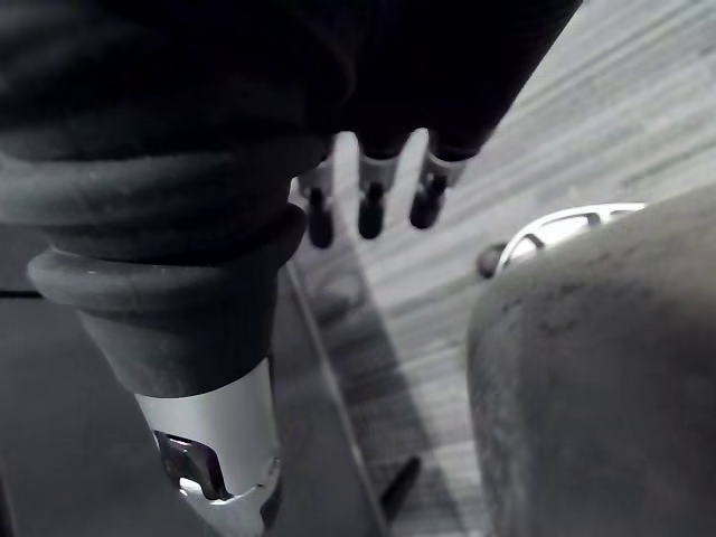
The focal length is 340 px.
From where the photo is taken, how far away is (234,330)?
2.48 inches

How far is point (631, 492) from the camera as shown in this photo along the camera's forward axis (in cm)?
7.9

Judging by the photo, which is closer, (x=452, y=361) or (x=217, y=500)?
(x=217, y=500)

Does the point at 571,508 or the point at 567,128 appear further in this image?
the point at 567,128

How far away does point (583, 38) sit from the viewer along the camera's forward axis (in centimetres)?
47.4

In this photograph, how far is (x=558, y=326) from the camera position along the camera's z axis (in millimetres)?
111

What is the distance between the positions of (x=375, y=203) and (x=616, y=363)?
12.8cm

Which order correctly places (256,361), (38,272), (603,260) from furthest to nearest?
(603,260)
(256,361)
(38,272)

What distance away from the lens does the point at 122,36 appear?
33 mm

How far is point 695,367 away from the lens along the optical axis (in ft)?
0.257

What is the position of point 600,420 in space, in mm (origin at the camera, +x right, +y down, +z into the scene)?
(66, 37, 89)

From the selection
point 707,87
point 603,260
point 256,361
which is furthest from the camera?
point 707,87

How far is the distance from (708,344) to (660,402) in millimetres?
18

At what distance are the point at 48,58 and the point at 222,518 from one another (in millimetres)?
90

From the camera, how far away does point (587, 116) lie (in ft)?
1.554

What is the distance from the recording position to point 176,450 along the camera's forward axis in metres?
0.069

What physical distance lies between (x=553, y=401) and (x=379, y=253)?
1.749 ft

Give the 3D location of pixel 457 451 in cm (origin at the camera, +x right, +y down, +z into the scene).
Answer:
(18.2, 28.8, 57.3)

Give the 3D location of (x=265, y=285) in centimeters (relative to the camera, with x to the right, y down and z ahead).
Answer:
(-1.6, 0.1, 6.3)

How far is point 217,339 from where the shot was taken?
0.202 feet

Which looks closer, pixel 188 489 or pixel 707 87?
pixel 188 489

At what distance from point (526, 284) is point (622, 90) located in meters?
0.514

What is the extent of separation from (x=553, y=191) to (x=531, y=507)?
0.507 m
